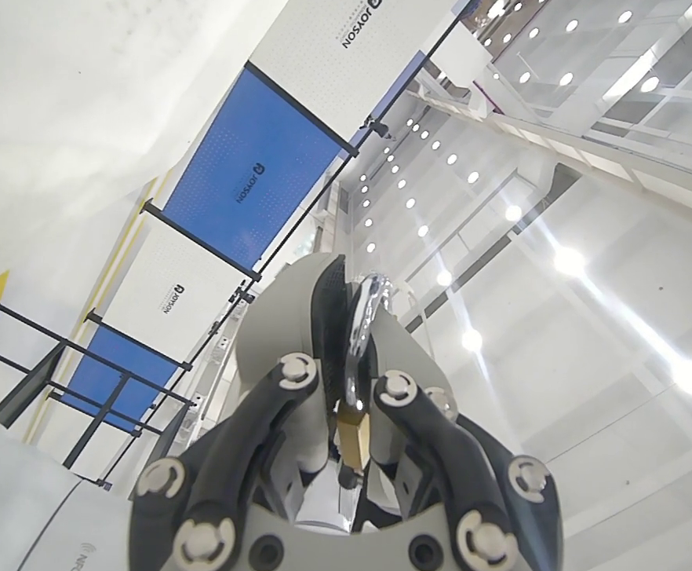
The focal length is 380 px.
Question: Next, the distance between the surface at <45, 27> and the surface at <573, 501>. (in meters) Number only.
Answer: 8.26

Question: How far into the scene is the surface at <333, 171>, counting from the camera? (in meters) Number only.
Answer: 3.30

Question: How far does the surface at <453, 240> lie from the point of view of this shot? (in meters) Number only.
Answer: 9.56

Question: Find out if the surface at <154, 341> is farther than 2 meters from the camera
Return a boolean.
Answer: True

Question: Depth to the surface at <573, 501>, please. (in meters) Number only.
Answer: 6.18

